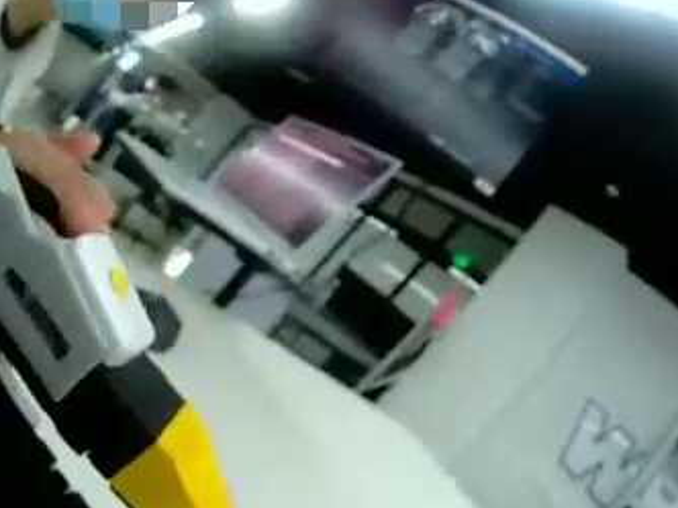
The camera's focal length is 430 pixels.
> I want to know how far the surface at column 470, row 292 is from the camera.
3.9 m
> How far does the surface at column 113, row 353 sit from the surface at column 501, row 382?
2.9 m
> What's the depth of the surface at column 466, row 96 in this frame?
0.7 m
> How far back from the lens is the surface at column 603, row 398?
2.4 m
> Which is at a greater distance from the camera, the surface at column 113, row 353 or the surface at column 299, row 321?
The surface at column 299, row 321
